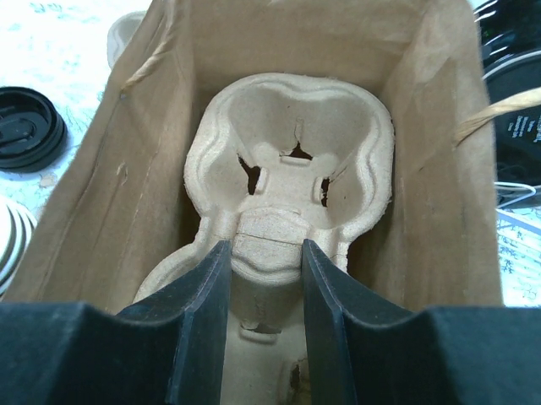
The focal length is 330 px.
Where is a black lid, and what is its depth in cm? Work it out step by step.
Pixel: (32, 126)
Opposite edges: (33, 90), (33, 170)
Size in pixels = 170 − 90 = 80 px
Real size ≈ 8.9 cm
Depth = focal length × real size / size in pixels = 330 × 8.9 / 80 = 36.7 cm
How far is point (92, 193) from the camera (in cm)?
11.6
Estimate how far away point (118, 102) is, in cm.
12.3
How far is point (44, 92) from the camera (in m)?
0.411
